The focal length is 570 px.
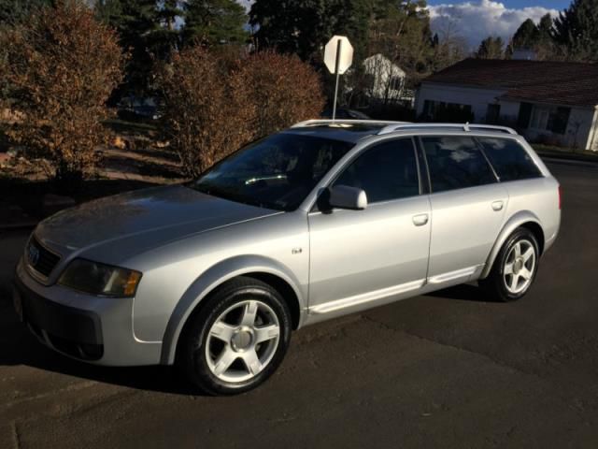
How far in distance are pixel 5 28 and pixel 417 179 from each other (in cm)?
919

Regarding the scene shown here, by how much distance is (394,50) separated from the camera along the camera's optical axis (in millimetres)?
48875

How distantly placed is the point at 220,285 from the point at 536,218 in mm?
3423

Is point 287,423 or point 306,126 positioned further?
point 306,126

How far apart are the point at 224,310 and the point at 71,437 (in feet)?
3.51

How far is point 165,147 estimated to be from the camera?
12.3 m

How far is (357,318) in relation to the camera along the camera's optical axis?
4969 mm

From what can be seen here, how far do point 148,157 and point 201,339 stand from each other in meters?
9.98

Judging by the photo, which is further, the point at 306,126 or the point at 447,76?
the point at 447,76

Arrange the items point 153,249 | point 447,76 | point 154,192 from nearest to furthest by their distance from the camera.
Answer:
1. point 153,249
2. point 154,192
3. point 447,76

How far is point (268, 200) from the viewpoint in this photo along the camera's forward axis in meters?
4.10

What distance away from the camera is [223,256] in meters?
3.47

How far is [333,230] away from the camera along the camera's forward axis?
3.96m

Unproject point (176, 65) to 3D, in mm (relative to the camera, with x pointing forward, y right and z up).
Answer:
(10133, -2167, 2794)

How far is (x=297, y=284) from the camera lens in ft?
12.5

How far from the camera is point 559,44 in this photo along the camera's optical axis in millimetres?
66312

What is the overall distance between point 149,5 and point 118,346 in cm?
3340

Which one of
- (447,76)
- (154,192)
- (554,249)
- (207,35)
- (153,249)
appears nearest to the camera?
(153,249)

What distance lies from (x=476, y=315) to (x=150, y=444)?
3219 mm

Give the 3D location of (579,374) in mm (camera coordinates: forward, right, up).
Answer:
(4133, 2020, -1079)

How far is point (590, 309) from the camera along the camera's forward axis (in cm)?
555

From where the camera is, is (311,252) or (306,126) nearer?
(311,252)

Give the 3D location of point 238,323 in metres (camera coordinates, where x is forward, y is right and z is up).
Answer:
(3.59, -0.38, -0.62)
